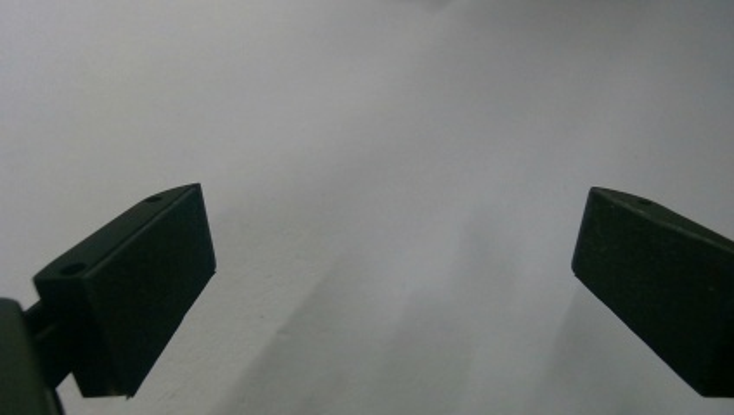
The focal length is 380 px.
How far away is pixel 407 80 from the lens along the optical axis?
0.654ft

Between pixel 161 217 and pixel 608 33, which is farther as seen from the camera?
pixel 608 33

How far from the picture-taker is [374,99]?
192 millimetres

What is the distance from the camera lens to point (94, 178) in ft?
0.559

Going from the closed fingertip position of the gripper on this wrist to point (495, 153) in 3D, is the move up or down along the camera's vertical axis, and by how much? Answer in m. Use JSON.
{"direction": "up", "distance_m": 0.026}

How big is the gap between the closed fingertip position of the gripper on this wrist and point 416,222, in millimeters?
38

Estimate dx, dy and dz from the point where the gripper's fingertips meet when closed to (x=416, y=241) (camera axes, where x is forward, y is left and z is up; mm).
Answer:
(32, -9, -11)

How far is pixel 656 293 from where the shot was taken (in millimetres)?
70

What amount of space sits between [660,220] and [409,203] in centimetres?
9.2

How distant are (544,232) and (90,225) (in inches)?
7.20

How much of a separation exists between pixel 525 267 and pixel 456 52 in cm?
13.3

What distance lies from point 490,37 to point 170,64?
0.618 ft

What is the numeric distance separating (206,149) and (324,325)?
0.105m

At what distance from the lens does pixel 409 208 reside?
0.499ft

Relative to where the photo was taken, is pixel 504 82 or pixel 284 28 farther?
pixel 284 28

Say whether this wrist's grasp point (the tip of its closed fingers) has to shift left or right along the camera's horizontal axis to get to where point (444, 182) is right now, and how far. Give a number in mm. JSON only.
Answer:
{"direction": "right", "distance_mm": 23}

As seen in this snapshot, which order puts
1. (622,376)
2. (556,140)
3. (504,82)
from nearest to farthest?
(622,376), (556,140), (504,82)

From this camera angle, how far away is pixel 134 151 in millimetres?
180

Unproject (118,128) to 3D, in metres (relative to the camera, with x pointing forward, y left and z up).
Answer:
(0.189, 0.126, 0.040)

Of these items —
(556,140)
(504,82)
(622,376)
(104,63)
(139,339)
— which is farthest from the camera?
(104,63)

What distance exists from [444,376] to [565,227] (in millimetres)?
74

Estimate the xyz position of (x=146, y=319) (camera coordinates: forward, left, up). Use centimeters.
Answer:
(7.0, 4.1, -2.1)

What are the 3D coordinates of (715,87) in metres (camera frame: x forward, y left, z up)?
(0.184, -0.172, 0.059)

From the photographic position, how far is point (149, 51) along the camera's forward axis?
0.230 meters

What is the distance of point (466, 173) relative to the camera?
0.527ft

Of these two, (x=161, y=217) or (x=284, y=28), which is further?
(x=284, y=28)

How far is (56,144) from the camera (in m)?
0.185
